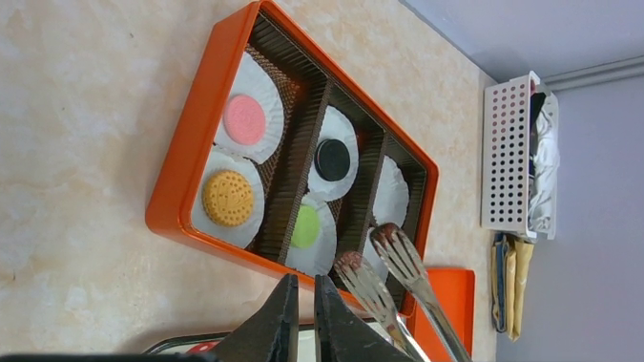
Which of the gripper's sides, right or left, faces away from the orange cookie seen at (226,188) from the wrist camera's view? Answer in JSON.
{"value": "right"}
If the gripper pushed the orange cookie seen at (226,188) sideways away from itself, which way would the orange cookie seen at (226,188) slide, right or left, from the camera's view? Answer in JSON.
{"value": "left"}
